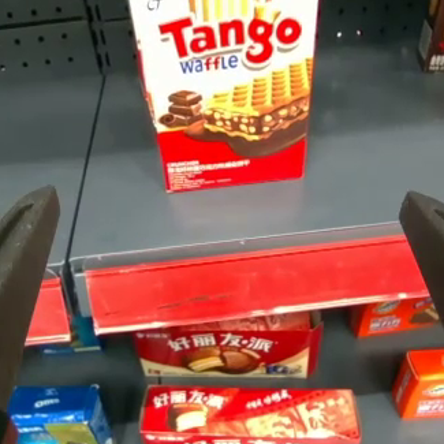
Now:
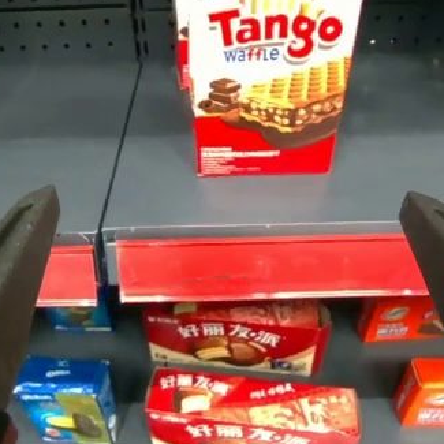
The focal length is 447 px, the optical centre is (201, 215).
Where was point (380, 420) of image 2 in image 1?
[380, 416]
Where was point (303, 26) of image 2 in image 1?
[260, 30]
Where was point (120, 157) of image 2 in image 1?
[86, 179]
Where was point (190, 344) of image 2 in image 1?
[182, 357]
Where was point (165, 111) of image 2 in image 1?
[130, 126]
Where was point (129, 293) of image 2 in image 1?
[103, 324]
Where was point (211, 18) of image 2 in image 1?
[161, 29]
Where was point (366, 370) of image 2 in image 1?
[362, 366]
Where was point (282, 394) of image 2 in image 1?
[278, 401]
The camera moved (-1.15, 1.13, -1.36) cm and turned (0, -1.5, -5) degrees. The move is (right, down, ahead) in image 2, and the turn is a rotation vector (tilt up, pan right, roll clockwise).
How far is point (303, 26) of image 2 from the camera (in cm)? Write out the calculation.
Match in image 1: (260, 30)
Lens distortion: small
Corrected for the turn = (260, 30) rotated by (0, 1.5, 5) degrees = (288, 36)
Parallax in x = 288 − 303 = -15 px
Pixels from centre = 288 − 201 = 87 px
Depth = (focal length × move right − pixels from centre × move ahead) / parallax = (447 × (-1.15) − 87 × (-1.36)) / (-15) = (-514.05 − (-118.32)) / (-15) = -395.73 / (-15) = 26.4 cm
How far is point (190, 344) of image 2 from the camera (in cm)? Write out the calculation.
Match in image 1: (182, 357)
Lens distortion: small
Corrected for the turn = (182, 357) rotated by (0, 1.5, 5) degrees = (181, 355)
Parallax in y = 355 − 344 = 11 px
Pixels from centre = 355 − 215 = 140 px
Depth = (focal length × move down − pixels from centre × move ahead) / parallax = (447 × 1.13 − 140 × (-1.36)) / 11 = (505.11 − (-190.4)) / 11 = 695.51 / 11 = 63.2 cm
